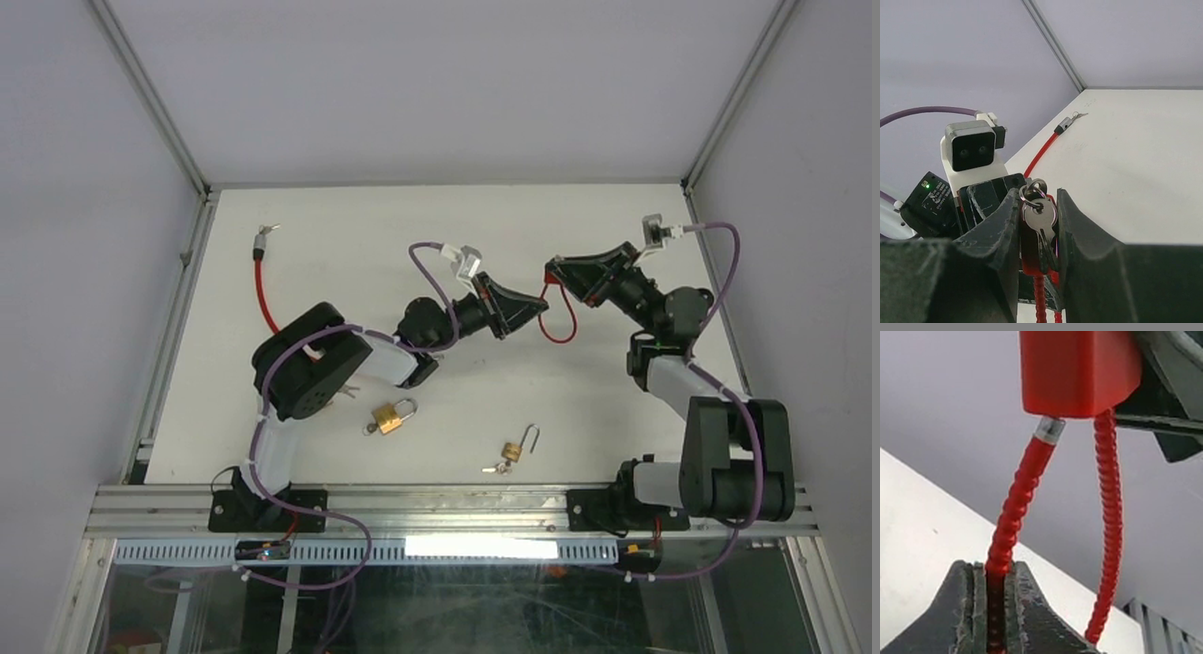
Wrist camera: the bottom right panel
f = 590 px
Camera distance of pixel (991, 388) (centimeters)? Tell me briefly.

The camera sees pixel (991, 388) at a depth of 58.4 centimeters.

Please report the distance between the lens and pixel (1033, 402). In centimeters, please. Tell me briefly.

Pixel (1033, 402) appears at a camera distance of 12.2 centimeters.

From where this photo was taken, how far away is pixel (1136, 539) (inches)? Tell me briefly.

The camera is separated from pixel (1136, 539) by 25.4 inches.

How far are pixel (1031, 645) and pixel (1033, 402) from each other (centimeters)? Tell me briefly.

Pixel (1031, 645) and pixel (1033, 402) are 5.3 centimeters apart.

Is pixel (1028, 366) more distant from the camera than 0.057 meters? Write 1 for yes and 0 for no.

1

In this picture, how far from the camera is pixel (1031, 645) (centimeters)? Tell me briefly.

Looking through the camera, pixel (1031, 645) is about 9.0 centimeters away.

